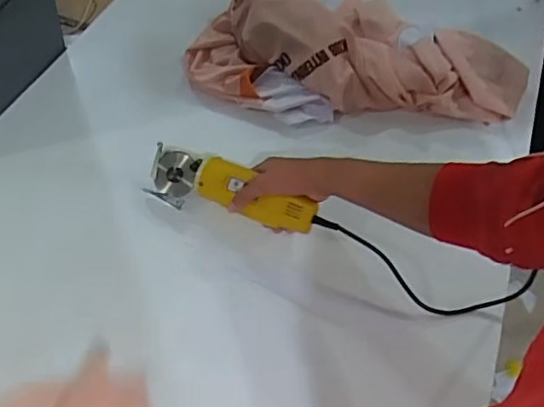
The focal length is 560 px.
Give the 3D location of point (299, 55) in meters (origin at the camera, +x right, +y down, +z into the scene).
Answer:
(0.043, -0.234, 0.894)

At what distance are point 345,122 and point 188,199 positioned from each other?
29.2 centimetres

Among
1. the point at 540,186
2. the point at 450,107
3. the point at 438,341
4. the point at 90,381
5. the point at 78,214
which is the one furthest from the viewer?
the point at 450,107

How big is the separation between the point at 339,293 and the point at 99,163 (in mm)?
402

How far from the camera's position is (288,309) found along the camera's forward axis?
71.5 cm

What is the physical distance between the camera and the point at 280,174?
2.377 feet

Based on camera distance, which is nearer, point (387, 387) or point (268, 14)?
point (387, 387)

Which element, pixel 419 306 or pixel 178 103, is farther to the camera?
pixel 178 103

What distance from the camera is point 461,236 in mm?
580

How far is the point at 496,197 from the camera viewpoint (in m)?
0.524

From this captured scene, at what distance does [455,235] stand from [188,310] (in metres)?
0.336

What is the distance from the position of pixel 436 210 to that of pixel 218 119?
1.353 ft

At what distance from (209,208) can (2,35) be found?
0.424 m

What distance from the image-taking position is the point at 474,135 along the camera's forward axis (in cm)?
91.9

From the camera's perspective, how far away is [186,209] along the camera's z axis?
77.3 cm

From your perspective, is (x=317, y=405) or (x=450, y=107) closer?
(x=317, y=405)

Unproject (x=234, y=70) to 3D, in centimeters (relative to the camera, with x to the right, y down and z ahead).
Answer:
(-6.3, -21.8, 91.6)

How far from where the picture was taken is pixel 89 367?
0.637m

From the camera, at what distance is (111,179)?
834 millimetres

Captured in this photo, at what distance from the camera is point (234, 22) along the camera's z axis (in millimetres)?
956

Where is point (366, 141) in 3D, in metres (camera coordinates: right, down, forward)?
(0.148, -0.099, 0.909)

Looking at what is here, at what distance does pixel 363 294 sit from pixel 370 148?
27.4 cm

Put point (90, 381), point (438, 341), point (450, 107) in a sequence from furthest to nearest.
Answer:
point (450, 107), point (438, 341), point (90, 381)
